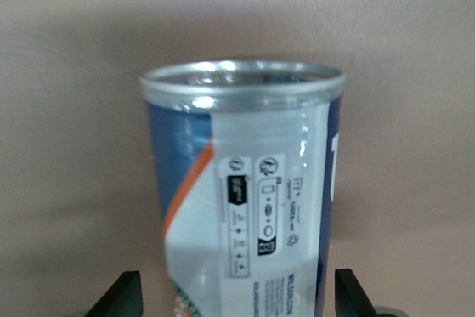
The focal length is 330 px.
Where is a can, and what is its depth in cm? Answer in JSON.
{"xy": [245, 136], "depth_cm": 9.8}
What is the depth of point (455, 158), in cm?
17.9
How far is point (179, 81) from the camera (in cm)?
15.6
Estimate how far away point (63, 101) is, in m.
0.161
